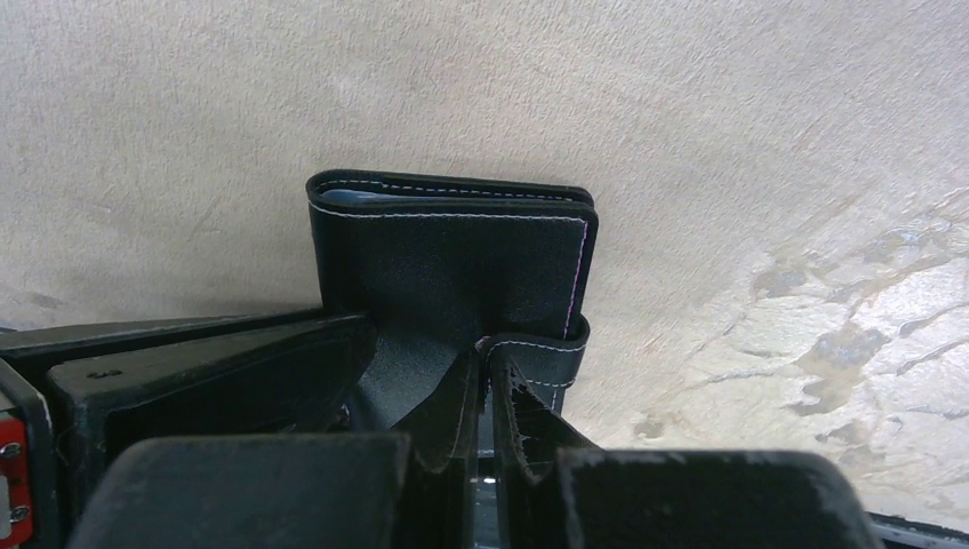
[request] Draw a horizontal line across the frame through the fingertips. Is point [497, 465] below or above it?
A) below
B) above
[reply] A
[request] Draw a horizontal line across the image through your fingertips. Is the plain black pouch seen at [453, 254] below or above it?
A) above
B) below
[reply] A
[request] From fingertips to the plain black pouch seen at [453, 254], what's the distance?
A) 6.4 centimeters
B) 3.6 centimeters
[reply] B
